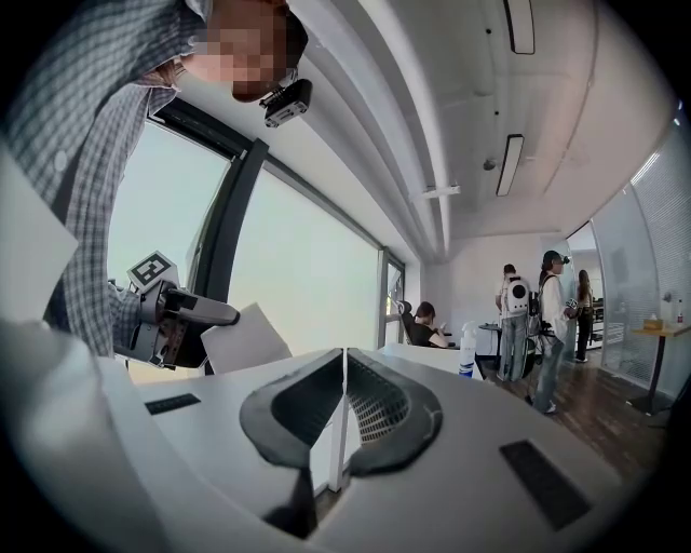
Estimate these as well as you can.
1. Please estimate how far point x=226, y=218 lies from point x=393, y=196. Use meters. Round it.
My estimate is 1.33 m.
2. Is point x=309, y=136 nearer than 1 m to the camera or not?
yes
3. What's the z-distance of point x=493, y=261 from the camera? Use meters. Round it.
Estimated at 2.65 m.
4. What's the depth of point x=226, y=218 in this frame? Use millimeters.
Around 535 mm.
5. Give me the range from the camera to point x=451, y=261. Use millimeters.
The depth is 3161 mm.
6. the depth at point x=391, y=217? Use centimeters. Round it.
That's 140 cm.
